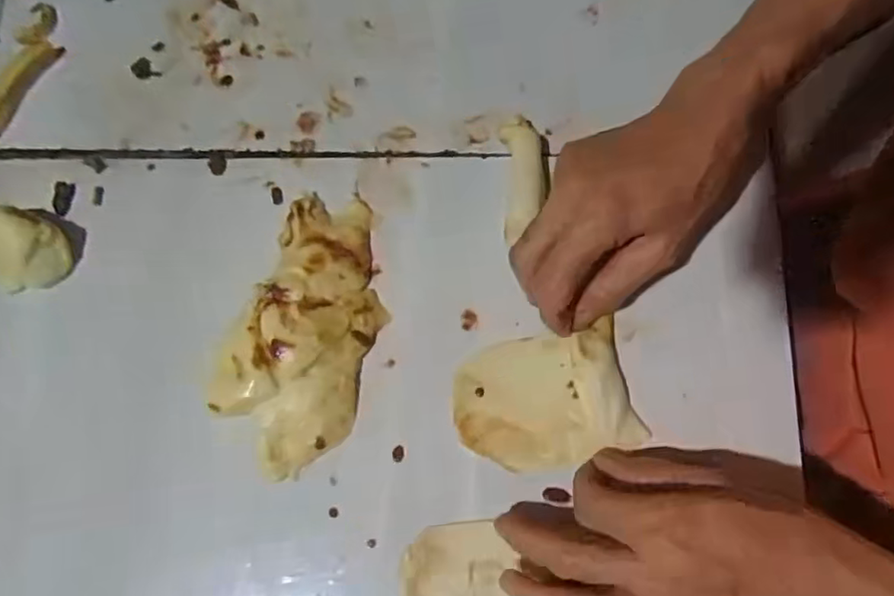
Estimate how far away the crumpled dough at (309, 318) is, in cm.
34.1
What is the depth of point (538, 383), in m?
0.33
